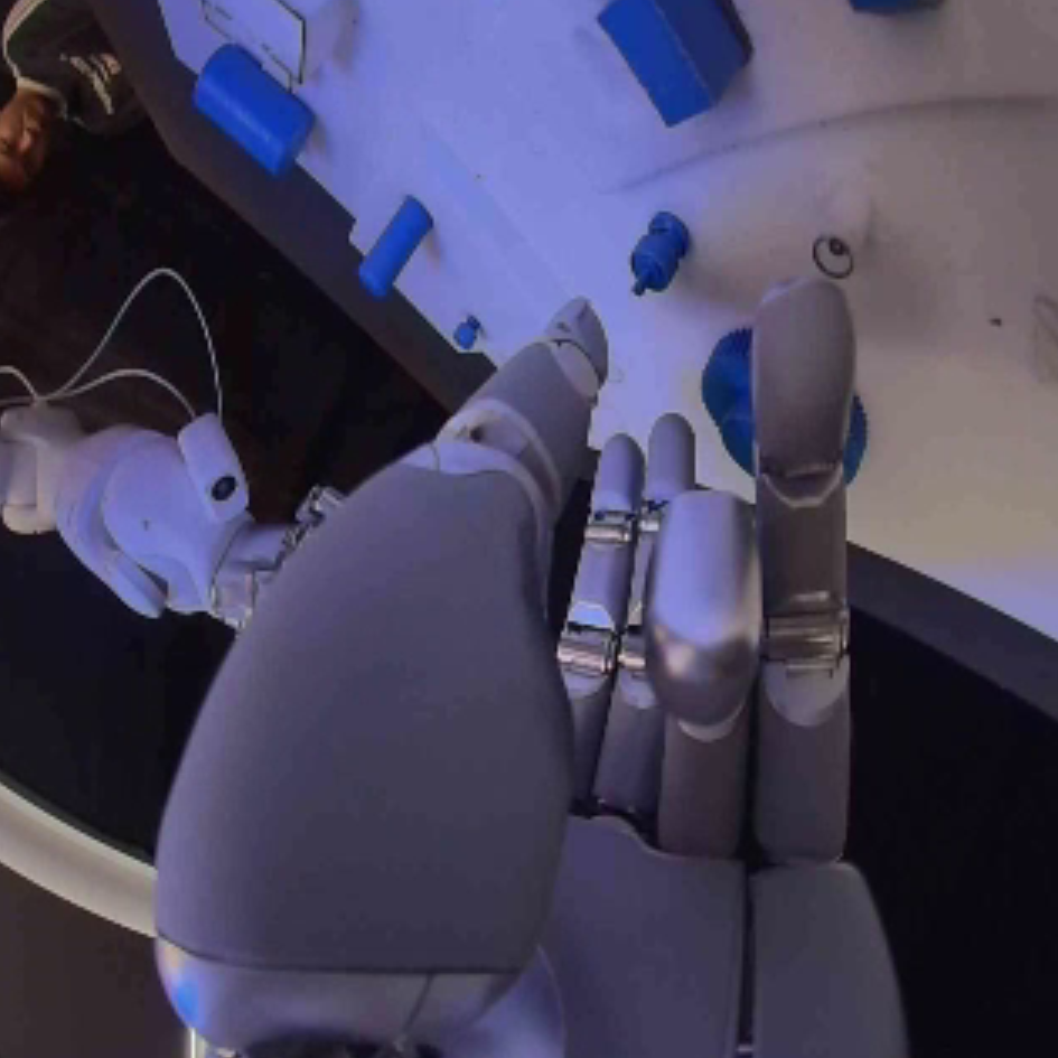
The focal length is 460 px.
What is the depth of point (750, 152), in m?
0.082
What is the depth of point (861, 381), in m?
0.114
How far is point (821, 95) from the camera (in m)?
0.056
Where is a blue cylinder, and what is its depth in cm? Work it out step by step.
Pixel: (411, 223)
Opposite edges: (367, 287), (421, 206)
Apparent span = sqrt((421 - 367)**2 + (287 - 206)**2) = 97 px
True span ~ 3.8 cm
Depth = focal length * true span / apparent span = 460 * 3.8 / 97 = 18.0 cm
